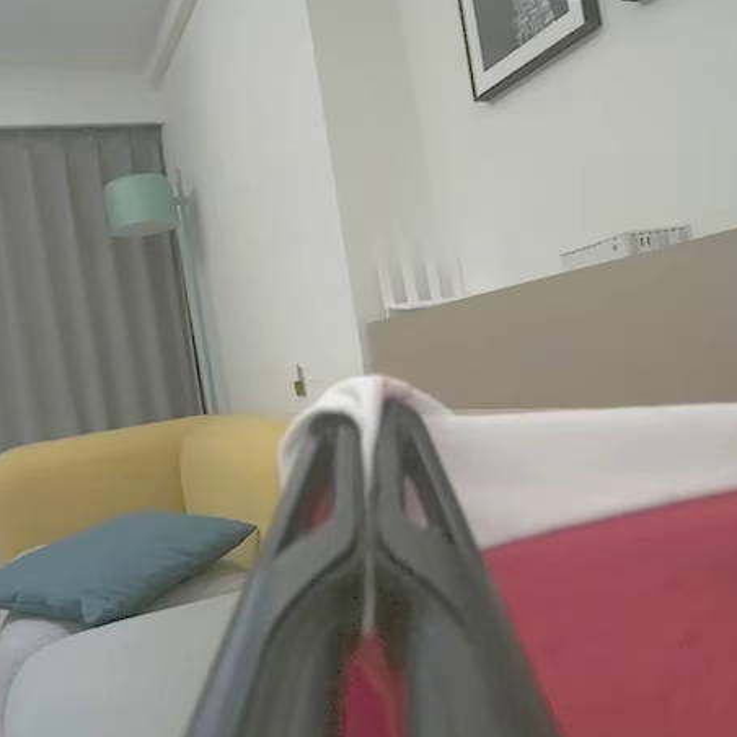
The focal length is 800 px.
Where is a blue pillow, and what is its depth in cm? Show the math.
Pixel: (110, 560)
Opposite edges: (8, 612), (236, 521)
Span in pixels = sqrt((236 - 8)^2 + (612 - 521)^2) = 245 px
Physical span ≈ 52.9 cm
Depth = focal length * physical span / span in pixels = 800 * 52.9 / 245 = 172.7 cm
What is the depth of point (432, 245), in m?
2.16
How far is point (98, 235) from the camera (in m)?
3.75
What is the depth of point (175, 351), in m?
3.84
